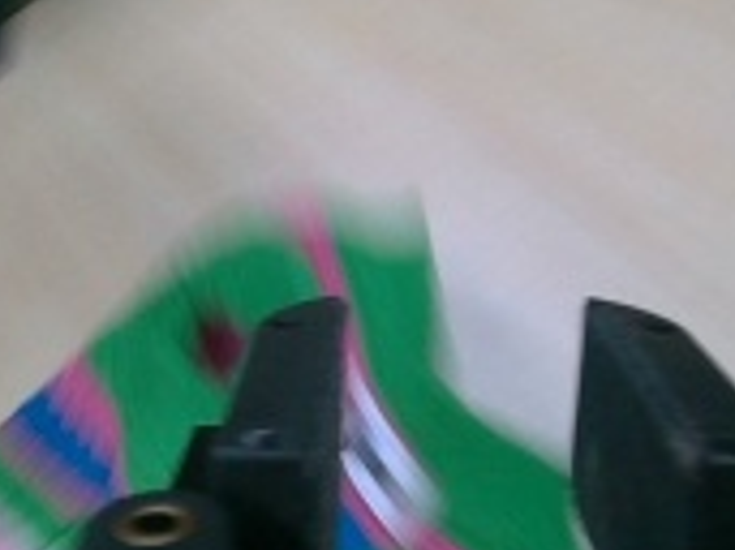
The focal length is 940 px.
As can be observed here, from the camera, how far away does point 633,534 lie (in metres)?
0.082

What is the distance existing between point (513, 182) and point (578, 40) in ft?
0.218

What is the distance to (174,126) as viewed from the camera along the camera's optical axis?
329 mm

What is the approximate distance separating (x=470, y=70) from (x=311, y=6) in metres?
0.071

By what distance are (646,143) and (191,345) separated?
6.15 inches

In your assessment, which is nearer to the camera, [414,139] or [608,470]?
[608,470]

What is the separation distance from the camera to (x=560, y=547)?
0.708 feet

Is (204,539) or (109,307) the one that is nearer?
(204,539)

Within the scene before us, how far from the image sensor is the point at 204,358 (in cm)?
24.9

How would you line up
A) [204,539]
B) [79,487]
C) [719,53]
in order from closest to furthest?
[204,539] < [79,487] < [719,53]

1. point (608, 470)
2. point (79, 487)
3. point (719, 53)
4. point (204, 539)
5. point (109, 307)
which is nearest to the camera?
point (204, 539)

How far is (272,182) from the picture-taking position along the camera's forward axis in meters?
0.309

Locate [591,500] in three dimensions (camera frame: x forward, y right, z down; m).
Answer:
(0.094, 0.023, 0.023)

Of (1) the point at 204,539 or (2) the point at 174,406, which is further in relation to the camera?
(2) the point at 174,406

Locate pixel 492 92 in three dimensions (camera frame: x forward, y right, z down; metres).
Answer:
(0.318, 0.042, -0.062)

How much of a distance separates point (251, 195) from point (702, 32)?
16.4 cm

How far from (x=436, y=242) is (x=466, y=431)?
74 mm

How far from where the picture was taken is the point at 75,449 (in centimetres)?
24.5

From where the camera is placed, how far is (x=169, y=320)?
25.7 cm

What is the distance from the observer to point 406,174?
11.93 inches

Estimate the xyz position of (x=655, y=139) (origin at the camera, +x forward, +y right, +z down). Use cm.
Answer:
(29.9, 9.2, -4.3)

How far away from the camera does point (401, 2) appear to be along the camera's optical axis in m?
0.350
